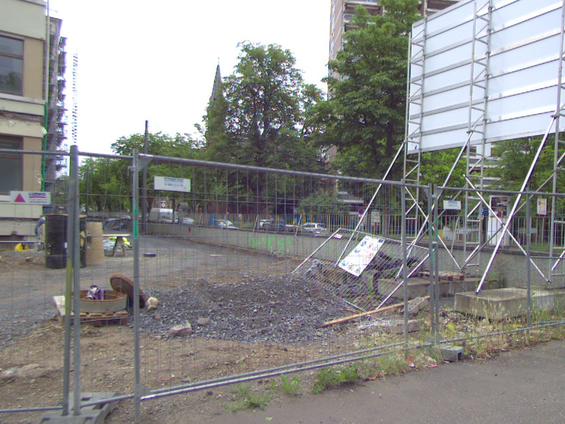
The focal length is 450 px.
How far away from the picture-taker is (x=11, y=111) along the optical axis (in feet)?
66.9

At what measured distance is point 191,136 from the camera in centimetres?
4004

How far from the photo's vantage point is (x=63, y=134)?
67.8 meters

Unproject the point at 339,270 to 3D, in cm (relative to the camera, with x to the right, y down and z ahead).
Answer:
(135, 132, 1036)

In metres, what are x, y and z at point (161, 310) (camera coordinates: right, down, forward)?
(-1.71, 1.35, 6.36)

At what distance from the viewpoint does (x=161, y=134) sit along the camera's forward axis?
188 feet

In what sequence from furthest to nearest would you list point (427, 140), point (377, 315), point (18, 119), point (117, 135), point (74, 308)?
point (117, 135), point (18, 119), point (427, 140), point (377, 315), point (74, 308)

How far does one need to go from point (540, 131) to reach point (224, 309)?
23.9ft

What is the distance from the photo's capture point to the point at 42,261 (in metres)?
13.3

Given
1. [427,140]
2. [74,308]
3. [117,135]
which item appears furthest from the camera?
[117,135]

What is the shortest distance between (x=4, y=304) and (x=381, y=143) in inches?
639

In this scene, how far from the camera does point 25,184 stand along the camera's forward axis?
67.8 ft

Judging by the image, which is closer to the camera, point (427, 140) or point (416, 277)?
point (416, 277)

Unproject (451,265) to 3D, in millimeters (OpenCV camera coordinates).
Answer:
(4388, 1324, 11311)

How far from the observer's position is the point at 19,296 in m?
8.49

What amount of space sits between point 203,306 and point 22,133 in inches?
715

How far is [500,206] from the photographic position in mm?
31748

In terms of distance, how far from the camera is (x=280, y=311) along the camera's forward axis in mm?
6968

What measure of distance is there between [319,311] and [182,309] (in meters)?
2.27

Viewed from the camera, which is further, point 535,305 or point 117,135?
point 117,135

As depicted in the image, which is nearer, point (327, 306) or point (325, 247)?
point (327, 306)

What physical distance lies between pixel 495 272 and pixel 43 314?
919cm

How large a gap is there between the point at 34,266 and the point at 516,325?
1250 cm
